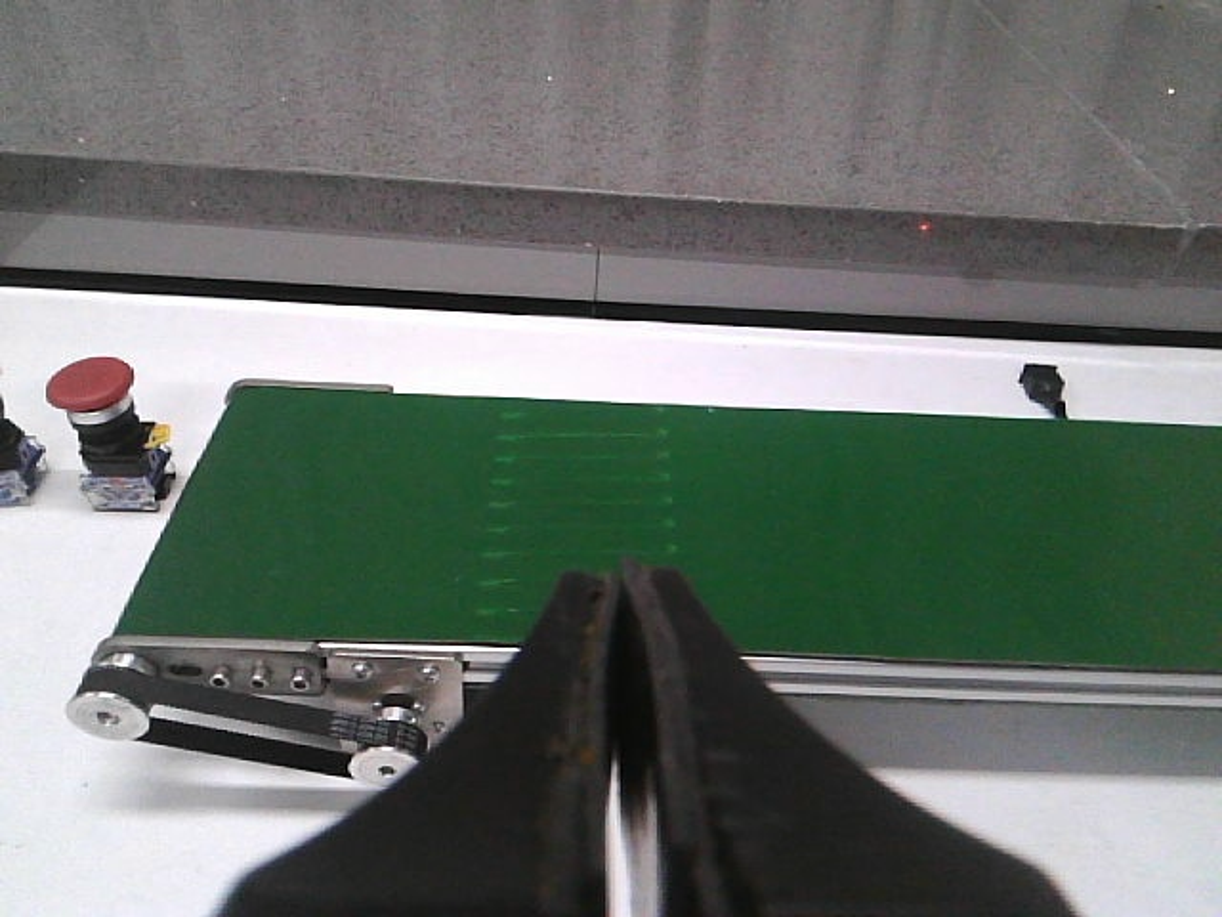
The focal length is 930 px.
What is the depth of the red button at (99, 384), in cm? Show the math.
Real size ≈ 3.7 cm
Endpoints: (48, 384), (130, 384)
Apparent size = 130 − 48 = 82 px
Distance from the camera = focal length × real size / apparent size = 930 × 3.7 / 82 = 42.0 cm
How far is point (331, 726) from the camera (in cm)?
34.1
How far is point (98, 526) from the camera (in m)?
0.477
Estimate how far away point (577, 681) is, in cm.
8.5
